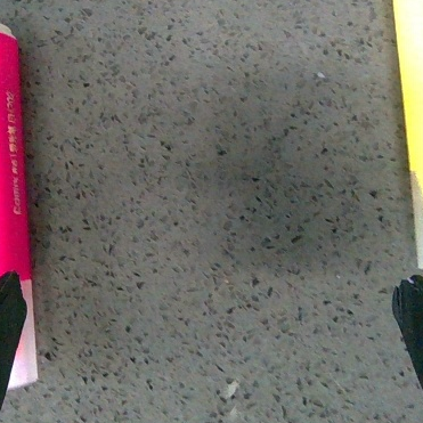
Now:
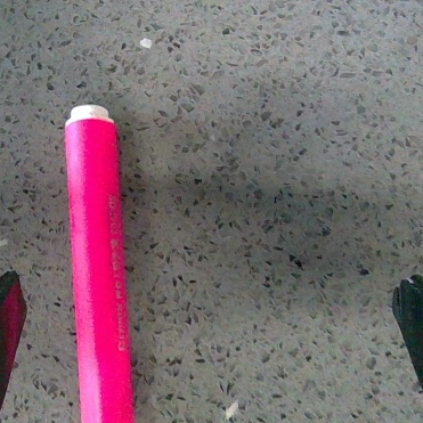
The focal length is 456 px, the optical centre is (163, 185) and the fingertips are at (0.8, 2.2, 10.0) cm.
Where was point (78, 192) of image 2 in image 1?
out of view
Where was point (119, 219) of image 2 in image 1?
[16, 113]
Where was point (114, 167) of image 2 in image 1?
[12, 71]
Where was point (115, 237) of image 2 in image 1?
[13, 126]
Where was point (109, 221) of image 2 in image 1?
[7, 112]
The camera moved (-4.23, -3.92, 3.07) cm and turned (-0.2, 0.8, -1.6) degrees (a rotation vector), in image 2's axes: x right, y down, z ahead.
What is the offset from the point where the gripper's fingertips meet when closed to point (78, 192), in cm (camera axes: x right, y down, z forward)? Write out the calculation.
In image 1: out of view, so can't triangulate
Estimated depth ≈ 13.3 cm
Right of the camera = (x - centre x) * depth / focal length = (78 - 163) * 13.3 / 456 = -2.5 cm
Down from the camera = (y - centre y) * depth / focal length = (192 - 185) * 13.3 / 456 = 0.2 cm
From the fingertips = (right, down, depth) - fingertips = (-2.5, 0.2, 13.3) - (0.8, 2.2, 10.0) = (-3.3, -2.0, 3.3) cm
Between the fingers? no
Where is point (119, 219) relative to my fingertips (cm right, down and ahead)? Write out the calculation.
In image 1: (16, 113)
Lens distortion: small
Without the rotation = (16, 113) rotated by (0.2, -0.8, 1.6) degrees = (11, 107)
Disparity in y = 107 - 219 = -112 px
Pixels from centre = 107 - 185 = -78 px
Depth = (focal length * move down - pixels from centre * move ahead) / disparity = (456 * (-3.92) - (-78) * 3.07) / (-112) = (-1787.52 - (-239.46)) / (-112) = -1548.06 / (-112) = 13.8 cm
Right of the camera = (x - centre x) * depth / focal length = (119 - 163) * 13.8 / 456 = -1.3 cm
Down from the camera = (y - centre y) * depth / focal length = (219 - 185) * 13.8 / 456 = 1.0 cm
From the fingertips = (right, down, depth) - fingertips = (-1.3, 1.0, 13.8) - (0.8, 2.2, 10.0) = (-2.1, -1.2, 3.8) cm
Between the fingers? no
